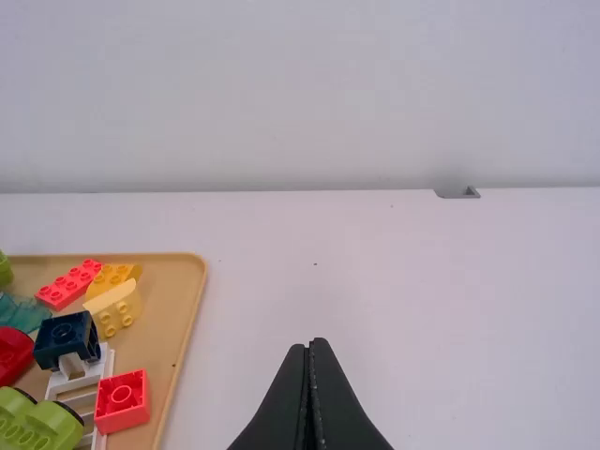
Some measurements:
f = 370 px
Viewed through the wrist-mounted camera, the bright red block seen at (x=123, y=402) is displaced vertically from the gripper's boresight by 0.146 m down.
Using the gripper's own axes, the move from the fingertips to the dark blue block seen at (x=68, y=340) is 0.172 m to the left, 0.114 m down and 0.128 m forward.
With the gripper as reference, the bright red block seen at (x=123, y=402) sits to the left.
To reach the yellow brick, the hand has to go left.
